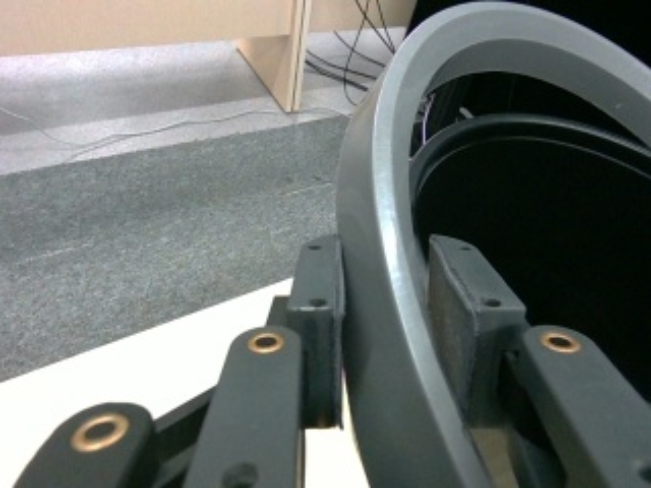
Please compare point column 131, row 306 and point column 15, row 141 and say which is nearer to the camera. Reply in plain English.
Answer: Point column 131, row 306, by the look of it.
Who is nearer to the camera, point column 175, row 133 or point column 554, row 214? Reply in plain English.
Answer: Point column 554, row 214 is nearer.
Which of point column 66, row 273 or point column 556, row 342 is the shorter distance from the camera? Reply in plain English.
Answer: Going with point column 556, row 342.
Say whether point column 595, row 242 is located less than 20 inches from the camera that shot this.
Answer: Yes.
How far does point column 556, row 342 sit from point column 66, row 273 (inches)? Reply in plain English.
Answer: It comes to 52.8 inches.
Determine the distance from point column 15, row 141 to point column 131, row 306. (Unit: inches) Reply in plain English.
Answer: It comes to 30.6 inches.
